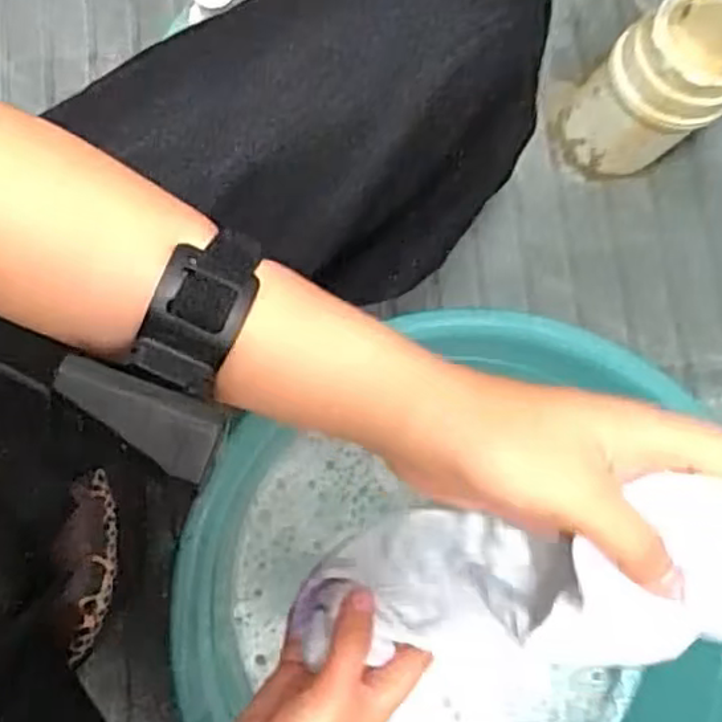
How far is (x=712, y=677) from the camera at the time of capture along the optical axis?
26.81 inches

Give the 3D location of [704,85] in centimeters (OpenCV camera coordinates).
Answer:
(27.8, -23.6, 74.4)

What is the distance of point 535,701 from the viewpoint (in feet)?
2.203

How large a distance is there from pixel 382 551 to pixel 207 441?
8.08 inches

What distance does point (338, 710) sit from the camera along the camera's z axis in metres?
0.435

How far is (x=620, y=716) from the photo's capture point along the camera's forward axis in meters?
0.675

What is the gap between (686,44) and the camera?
744 millimetres

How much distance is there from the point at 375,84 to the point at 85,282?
17.6 centimetres

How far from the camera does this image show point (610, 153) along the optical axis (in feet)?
2.809

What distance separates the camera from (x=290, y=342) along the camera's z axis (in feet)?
0.997

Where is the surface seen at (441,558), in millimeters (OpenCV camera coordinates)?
(37, 103, 448)

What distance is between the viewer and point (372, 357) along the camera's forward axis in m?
0.307

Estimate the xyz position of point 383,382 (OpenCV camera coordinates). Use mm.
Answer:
(5, 7, 305)

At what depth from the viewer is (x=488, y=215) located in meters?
0.974

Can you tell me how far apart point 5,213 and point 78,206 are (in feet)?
0.090
